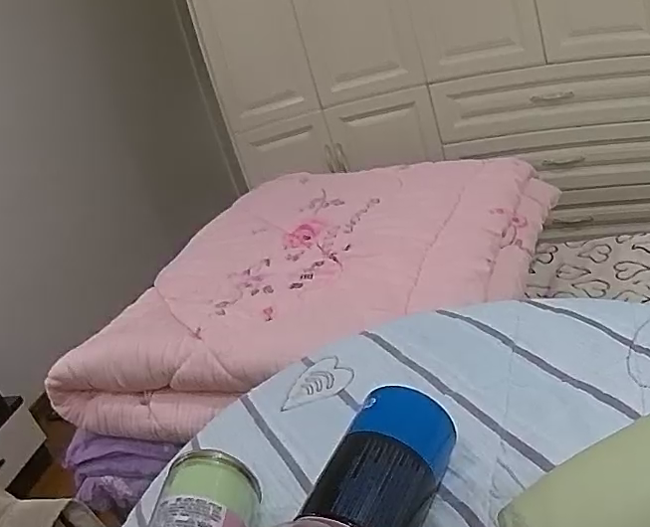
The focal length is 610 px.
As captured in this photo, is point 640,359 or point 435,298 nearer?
point 640,359

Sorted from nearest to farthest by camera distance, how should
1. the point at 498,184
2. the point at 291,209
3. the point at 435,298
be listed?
1. the point at 435,298
2. the point at 498,184
3. the point at 291,209

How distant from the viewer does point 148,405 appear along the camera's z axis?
114.1 cm

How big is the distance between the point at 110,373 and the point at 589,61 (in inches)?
62.07

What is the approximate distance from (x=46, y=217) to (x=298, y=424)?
259.2 centimetres

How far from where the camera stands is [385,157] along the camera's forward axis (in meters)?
2.149

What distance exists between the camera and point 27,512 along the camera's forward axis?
0.653 m

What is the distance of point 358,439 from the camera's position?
33.9 cm

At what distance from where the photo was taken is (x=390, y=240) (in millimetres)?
1237

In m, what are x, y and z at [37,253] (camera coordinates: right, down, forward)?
(-1.334, -0.118, 2.624)

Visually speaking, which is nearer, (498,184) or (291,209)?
(498,184)

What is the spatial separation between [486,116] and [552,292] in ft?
2.631

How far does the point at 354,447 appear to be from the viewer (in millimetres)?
335

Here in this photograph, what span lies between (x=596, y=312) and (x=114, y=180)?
9.838 feet

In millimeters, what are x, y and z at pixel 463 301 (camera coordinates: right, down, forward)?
(234, 64, 1027)

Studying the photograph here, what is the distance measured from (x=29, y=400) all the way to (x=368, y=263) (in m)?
1.979

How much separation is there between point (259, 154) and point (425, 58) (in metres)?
0.732

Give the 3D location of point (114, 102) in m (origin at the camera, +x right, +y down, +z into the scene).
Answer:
(-1.162, -0.897, 3.130)

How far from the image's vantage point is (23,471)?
6.474 feet

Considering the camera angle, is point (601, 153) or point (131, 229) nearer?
point (601, 153)

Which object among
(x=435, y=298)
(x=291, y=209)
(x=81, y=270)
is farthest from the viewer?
(x=81, y=270)

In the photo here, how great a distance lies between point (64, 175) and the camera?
2807 millimetres

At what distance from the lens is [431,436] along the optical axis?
0.345m
